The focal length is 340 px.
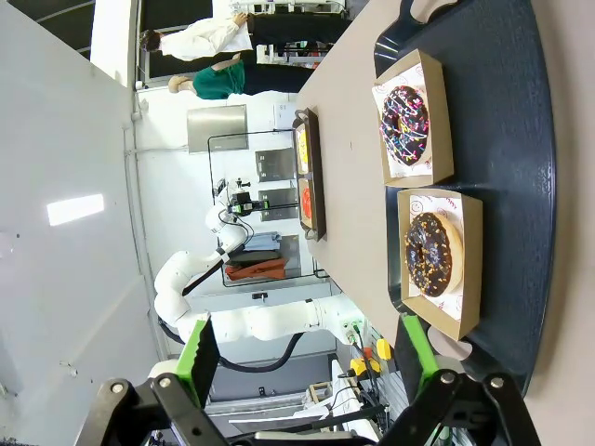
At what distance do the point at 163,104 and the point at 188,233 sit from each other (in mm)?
1782

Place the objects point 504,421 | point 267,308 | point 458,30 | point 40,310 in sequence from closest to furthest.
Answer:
1. point 504,421
2. point 458,30
3. point 267,308
4. point 40,310

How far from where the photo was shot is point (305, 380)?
185.30 inches

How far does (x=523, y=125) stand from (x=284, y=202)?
4311mm

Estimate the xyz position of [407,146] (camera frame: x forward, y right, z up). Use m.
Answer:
(0.346, 0.115, 0.092)

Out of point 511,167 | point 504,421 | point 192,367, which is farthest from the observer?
point 511,167

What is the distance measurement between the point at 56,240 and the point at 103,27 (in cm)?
259.7

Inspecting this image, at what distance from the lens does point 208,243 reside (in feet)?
14.620

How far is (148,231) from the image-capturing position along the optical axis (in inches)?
169.49

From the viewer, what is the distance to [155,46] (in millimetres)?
2034

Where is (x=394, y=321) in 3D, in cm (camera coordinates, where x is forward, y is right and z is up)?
(52.8, 15.2, -15.0)

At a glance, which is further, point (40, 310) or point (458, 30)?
point (40, 310)

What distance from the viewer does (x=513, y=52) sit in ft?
0.685

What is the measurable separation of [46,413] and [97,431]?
264.0 centimetres

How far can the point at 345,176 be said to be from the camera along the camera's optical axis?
0.714 metres

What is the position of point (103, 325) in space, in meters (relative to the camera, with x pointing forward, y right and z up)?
(2.858, -1.966, -0.940)

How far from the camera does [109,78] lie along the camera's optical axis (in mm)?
3160

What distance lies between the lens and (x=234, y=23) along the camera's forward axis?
1.884 meters

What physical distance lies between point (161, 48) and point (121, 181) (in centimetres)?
217.3

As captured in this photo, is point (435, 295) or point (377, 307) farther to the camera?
point (377, 307)

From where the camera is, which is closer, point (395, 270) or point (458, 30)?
point (458, 30)

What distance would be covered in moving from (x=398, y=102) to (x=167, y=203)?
4.376 m

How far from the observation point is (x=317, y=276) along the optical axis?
185.28 inches
